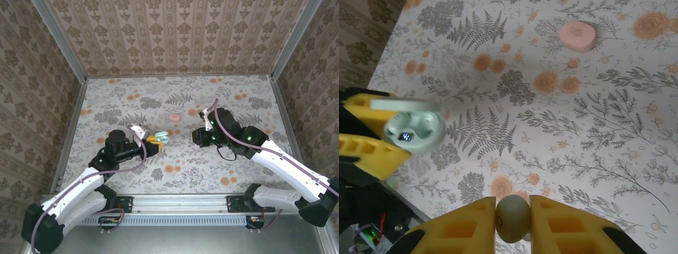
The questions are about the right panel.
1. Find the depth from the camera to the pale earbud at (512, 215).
83 millimeters
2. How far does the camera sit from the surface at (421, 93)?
479 millimeters
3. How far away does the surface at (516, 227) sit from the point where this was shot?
82 millimeters
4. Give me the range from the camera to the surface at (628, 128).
286 millimeters
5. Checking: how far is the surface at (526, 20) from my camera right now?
401 millimeters
